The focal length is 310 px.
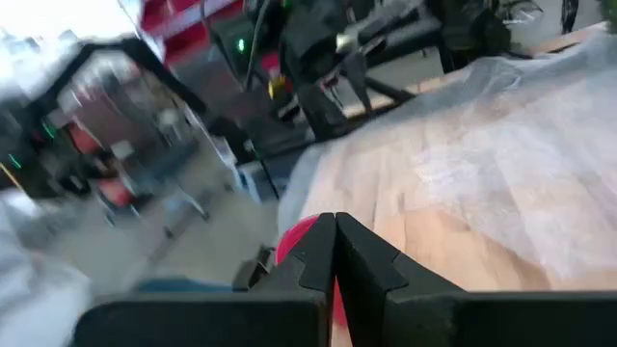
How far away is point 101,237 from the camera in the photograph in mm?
3224

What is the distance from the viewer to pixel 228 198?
2702 mm

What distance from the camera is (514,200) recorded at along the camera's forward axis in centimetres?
37.8

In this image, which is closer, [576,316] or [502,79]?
[576,316]

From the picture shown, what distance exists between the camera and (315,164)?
2.302ft

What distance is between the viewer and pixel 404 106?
0.73m

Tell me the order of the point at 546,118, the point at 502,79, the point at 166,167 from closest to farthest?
1. the point at 546,118
2. the point at 502,79
3. the point at 166,167

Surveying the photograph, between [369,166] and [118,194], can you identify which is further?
[118,194]

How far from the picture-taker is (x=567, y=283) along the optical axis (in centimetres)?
27.9

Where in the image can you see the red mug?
(291, 239)

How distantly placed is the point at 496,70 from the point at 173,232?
2.60 meters

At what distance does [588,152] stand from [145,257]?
2.75 metres

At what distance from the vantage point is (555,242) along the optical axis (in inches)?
12.35

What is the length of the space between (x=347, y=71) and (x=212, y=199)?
2639 millimetres

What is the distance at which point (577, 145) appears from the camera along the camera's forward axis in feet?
1.33

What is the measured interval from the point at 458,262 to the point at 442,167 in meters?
0.19

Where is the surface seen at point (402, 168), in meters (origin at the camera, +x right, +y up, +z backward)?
(0.162, 0.012, -0.536)

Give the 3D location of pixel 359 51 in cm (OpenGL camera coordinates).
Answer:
(6.4, 15.3, -38.7)
